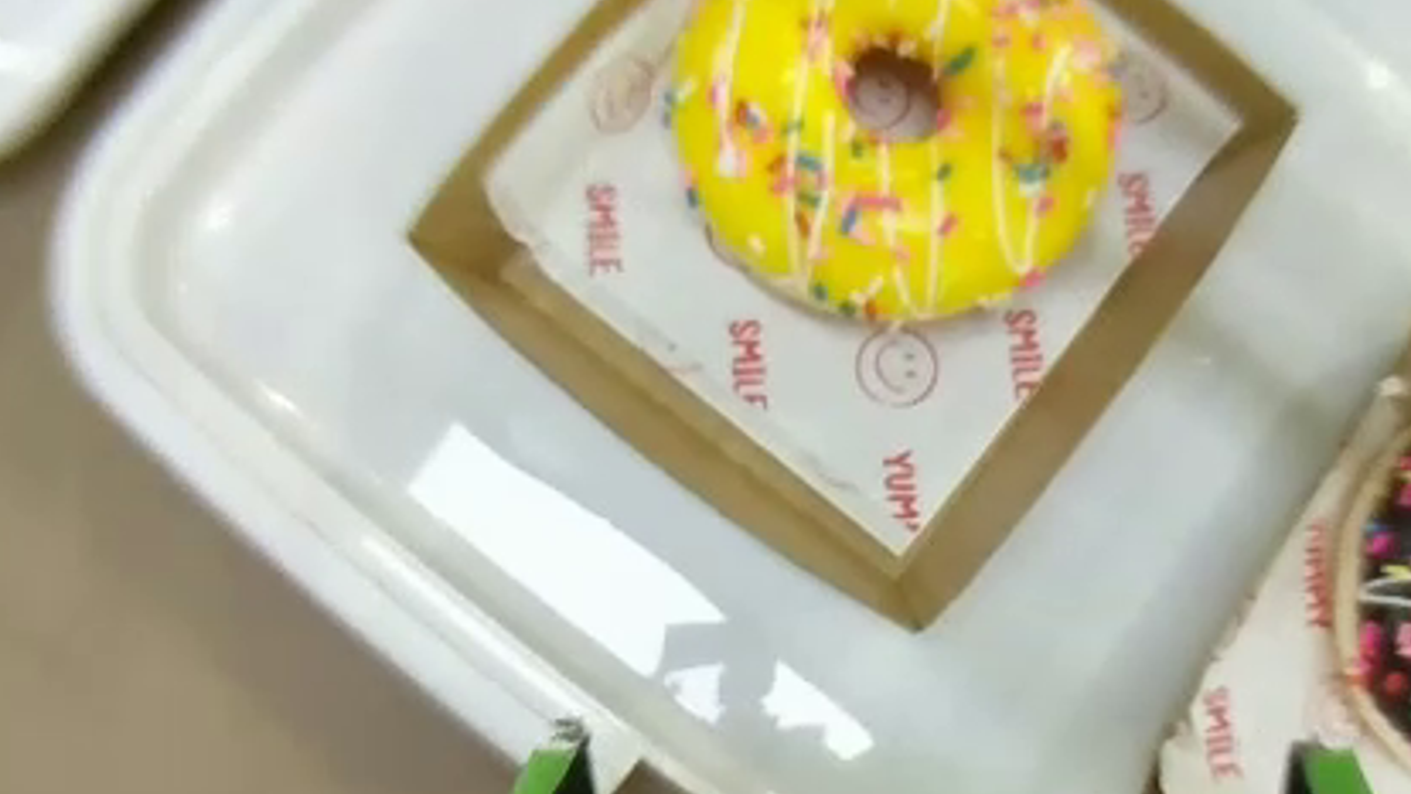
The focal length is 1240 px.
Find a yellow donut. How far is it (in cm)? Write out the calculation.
Pixel: (863, 223)
Opposite edges: (669, 112), (1119, 112)
Size in pixels = 1119 − 669 = 450 px
Actual size ≈ 9.2 cm
Distance = focal length × actual size ÷ size in pixels = 1240 × 9.2 ÷ 450 = 25.4 cm
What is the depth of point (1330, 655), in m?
0.26
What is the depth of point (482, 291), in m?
0.24
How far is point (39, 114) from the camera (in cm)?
23.7
